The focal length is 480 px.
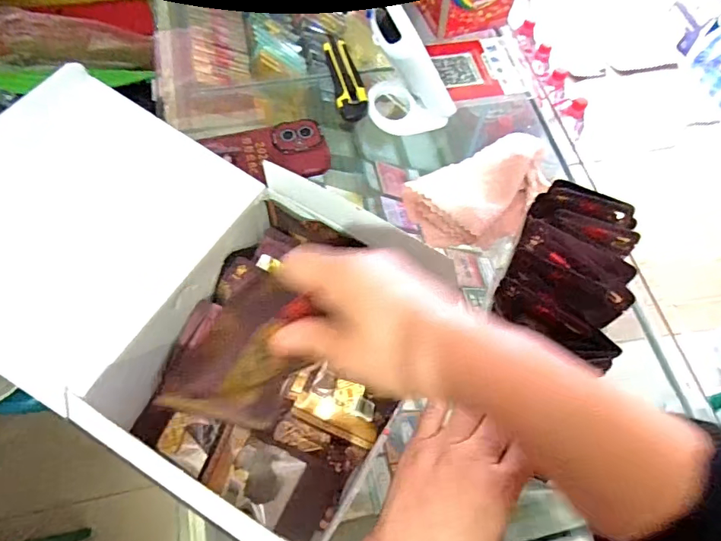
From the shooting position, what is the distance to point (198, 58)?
70.1 centimetres

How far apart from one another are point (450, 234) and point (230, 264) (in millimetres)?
247

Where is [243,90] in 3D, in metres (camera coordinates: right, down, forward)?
(-0.182, -0.282, 0.744)

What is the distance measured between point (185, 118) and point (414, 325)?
0.558 meters

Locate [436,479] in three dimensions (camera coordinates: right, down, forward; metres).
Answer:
(0.051, 0.140, 0.319)

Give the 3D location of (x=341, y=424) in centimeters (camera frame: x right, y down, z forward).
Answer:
(-1.7, 13.7, 42.4)

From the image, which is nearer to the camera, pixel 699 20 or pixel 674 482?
pixel 674 482

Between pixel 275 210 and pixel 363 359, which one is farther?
pixel 275 210

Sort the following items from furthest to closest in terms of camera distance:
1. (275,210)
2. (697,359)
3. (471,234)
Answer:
1. (697,359)
2. (471,234)
3. (275,210)

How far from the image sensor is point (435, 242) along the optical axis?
0.550 metres

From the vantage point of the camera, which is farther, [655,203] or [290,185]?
[655,203]

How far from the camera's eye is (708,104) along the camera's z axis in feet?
6.395

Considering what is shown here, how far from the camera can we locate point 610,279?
15.94 inches

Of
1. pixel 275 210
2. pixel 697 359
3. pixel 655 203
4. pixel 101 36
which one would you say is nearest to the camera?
pixel 275 210

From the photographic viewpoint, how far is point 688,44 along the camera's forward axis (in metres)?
1.970

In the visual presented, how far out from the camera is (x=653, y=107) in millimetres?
2119

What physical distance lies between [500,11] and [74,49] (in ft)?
3.232

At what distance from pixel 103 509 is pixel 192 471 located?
1039mm

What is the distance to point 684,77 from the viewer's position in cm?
197.2

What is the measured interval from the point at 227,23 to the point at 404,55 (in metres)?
0.403

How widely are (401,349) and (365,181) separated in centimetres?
58.3

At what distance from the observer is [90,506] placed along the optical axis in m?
1.210

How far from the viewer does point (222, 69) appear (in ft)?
2.348
